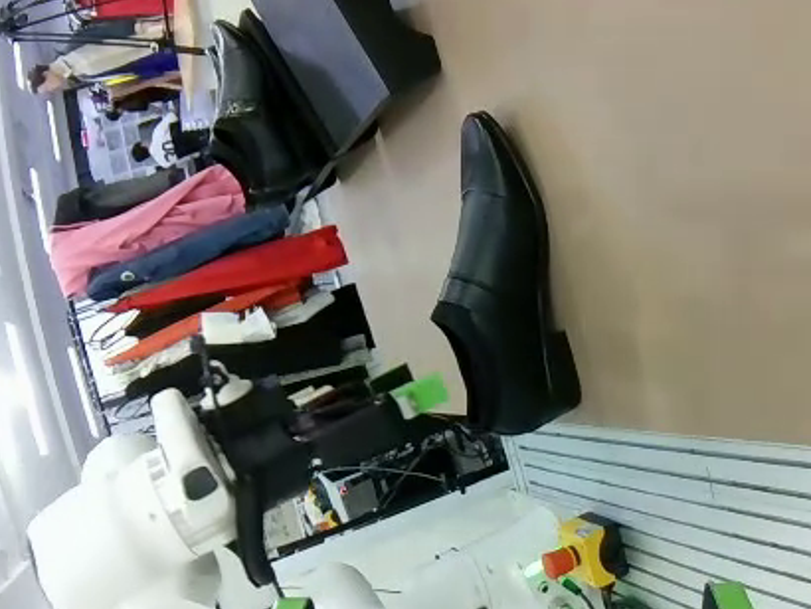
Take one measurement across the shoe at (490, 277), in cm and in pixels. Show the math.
Physical size ≈ 26.1 cm
Edge pixels: (461, 134), (522, 432)
Size in the image = √((522 - 461)² + (432 - 134)²) = 304 px
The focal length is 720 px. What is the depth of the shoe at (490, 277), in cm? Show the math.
Distance from the camera = focal length · physical size / size in the image = 720 · 26.1 / 304 = 61.8 cm
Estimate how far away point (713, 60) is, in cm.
36.2
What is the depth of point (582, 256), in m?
0.552
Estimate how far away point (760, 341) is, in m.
0.411
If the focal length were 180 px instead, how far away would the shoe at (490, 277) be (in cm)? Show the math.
Distance from the camera = focal length · physical size / size in the image = 180 · 26.1 / 304 = 15.5 cm
